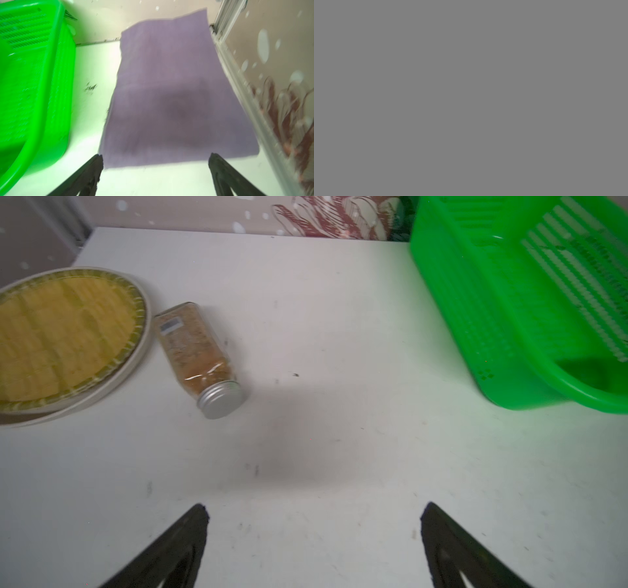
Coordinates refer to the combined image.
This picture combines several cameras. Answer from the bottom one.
Aligning the TCP with the green basket at x=492, y=314 requires a shift to the right.
To line the gripper up with the yellow plate at x=61, y=339, it should move 28.7 cm left and 2.2 cm up.
